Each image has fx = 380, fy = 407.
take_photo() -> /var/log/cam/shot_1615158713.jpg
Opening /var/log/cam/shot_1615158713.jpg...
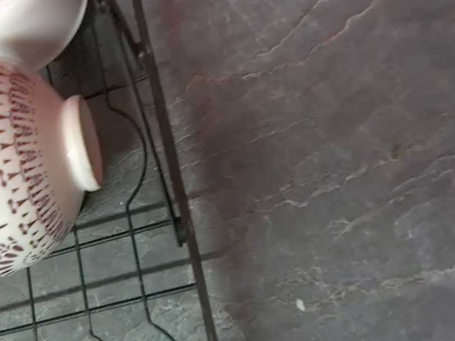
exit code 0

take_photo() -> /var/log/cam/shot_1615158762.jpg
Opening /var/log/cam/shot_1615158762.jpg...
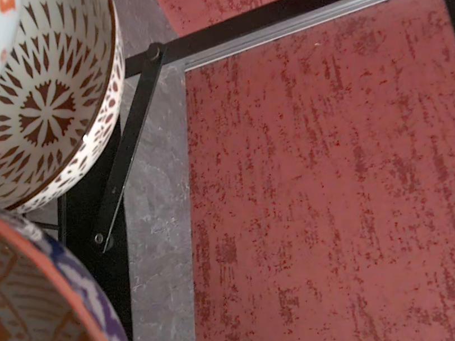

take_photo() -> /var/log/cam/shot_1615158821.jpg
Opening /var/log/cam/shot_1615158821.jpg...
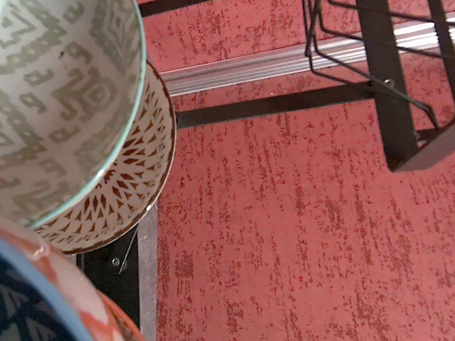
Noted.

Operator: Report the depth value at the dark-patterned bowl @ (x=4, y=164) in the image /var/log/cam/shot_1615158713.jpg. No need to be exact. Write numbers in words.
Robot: fourteen centimetres
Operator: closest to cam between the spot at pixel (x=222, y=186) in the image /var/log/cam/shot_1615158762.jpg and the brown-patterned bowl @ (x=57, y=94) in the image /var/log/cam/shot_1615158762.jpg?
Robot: the brown-patterned bowl @ (x=57, y=94) in the image /var/log/cam/shot_1615158762.jpg
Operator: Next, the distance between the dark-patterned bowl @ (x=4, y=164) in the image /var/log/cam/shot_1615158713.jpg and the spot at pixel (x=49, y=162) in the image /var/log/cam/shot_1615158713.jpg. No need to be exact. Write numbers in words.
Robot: two centimetres
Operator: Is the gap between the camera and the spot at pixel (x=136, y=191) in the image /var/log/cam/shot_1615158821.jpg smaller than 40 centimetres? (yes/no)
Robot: yes
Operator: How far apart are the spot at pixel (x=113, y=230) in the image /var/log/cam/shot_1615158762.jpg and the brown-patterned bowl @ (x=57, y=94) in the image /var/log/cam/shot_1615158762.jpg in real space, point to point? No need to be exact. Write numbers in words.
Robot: eight centimetres
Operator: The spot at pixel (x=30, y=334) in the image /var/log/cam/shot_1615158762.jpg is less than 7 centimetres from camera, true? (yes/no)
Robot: no
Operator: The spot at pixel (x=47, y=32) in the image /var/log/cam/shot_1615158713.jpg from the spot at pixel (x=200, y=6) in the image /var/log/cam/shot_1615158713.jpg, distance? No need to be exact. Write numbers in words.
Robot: eleven centimetres
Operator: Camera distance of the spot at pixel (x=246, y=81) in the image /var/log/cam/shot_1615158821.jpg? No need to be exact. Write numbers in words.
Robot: seventy-five centimetres
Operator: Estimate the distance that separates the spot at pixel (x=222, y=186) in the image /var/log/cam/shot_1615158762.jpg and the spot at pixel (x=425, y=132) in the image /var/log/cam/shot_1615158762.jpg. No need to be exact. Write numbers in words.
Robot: twenty-six centimetres
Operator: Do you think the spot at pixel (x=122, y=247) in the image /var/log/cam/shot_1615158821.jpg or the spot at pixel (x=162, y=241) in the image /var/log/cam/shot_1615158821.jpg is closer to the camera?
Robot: the spot at pixel (x=122, y=247) in the image /var/log/cam/shot_1615158821.jpg
